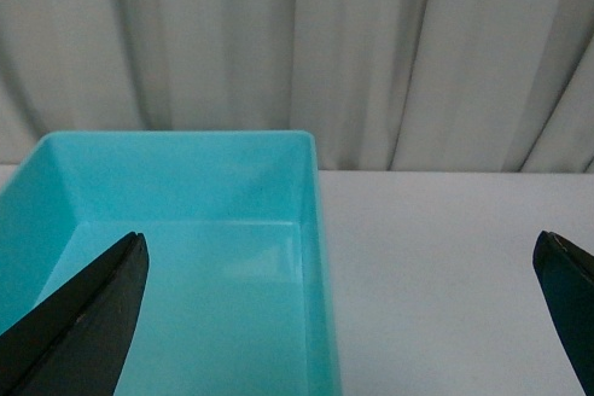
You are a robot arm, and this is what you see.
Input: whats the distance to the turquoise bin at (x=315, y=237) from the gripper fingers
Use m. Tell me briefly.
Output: About 0.234 m from the turquoise bin at (x=315, y=237).
